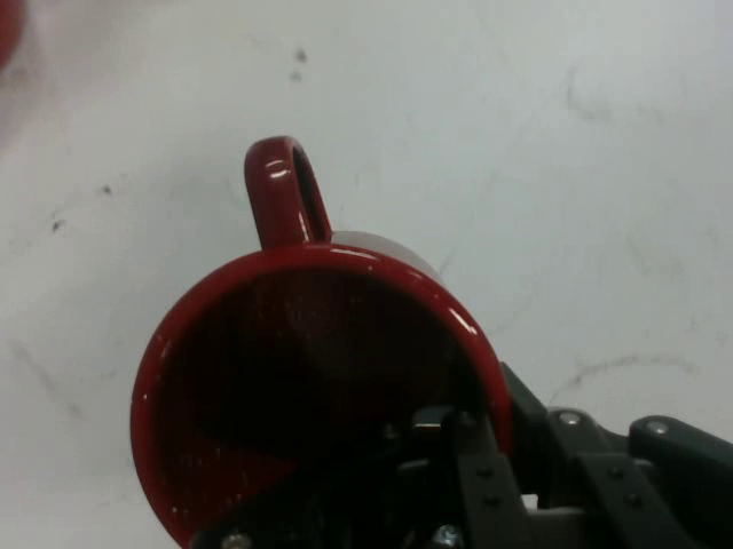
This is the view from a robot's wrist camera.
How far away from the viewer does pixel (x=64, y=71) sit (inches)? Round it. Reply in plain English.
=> The depth is 16 inches.
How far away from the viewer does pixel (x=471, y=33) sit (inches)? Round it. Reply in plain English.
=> The depth is 14 inches.
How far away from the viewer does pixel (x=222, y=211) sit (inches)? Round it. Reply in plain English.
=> The depth is 15 inches.
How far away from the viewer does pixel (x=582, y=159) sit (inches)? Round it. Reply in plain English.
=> The depth is 13 inches.
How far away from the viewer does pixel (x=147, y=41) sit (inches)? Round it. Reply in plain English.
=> The depth is 15 inches.
